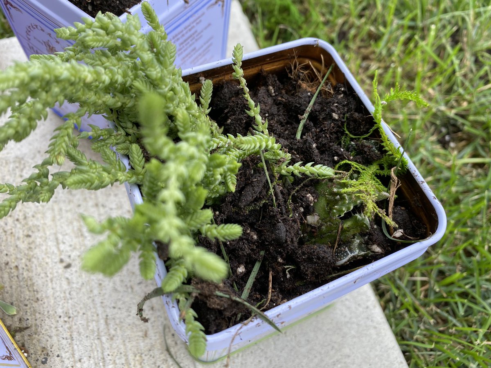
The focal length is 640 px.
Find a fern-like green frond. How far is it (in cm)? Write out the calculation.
Pixel: (221, 231)
Opposite edges: (201, 231), (241, 232)
Size in pixels = sqrt((241 - 201)^2 + (232 - 231)^2) = 40 px
Real size: about 1.3 cm
Depth = focal length * real size / size in pixels = 640 * 1.3 / 40 = 20.8 cm
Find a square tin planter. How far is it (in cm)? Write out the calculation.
Pixel: (347, 281)
Opposite edges: (295, 320), (320, 41)
Size in pixels = sqrt((320 - 295)^2 + (320 - 41)^2) = 280 px
Real size: about 10.3 cm
Depth = focal length * real size / size in pixels = 640 * 10.3 / 280 = 23.5 cm
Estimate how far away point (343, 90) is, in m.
0.261
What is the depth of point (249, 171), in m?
0.237
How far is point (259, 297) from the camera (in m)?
0.229
